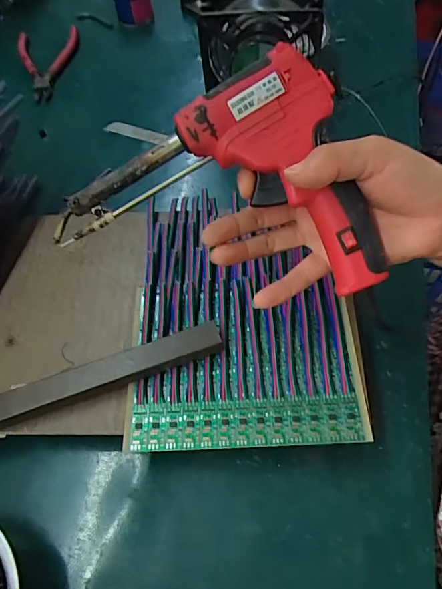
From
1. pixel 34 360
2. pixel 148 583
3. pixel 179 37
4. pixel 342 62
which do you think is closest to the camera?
pixel 148 583

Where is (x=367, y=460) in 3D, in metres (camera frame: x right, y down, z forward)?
(0.103, 0.117, 0.308)

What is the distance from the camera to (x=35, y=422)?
1.022ft

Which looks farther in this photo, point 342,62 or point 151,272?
point 342,62

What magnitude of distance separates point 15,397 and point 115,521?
0.363ft

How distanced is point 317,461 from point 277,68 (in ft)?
0.851

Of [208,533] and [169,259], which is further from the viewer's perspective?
[169,259]

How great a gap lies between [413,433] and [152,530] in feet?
0.643

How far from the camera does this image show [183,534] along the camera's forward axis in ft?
0.968

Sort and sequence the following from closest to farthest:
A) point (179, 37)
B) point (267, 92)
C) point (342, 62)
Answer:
1. point (267, 92)
2. point (342, 62)
3. point (179, 37)

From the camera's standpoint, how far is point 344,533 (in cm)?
28.7

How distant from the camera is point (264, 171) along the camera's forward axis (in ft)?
0.874

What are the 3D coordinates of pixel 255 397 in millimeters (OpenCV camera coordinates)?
(24, 72, 307)

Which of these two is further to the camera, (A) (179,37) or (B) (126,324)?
(A) (179,37)

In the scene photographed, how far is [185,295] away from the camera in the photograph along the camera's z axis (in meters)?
0.352

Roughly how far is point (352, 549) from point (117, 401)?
185 millimetres

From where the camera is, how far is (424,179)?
25.9 centimetres

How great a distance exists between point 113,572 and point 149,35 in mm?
644

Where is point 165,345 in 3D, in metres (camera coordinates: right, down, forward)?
(-0.039, 0.036, 0.311)

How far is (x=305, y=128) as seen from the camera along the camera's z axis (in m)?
0.255

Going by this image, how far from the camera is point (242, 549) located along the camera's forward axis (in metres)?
0.289

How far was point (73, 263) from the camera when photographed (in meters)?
0.381

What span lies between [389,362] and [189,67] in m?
0.453
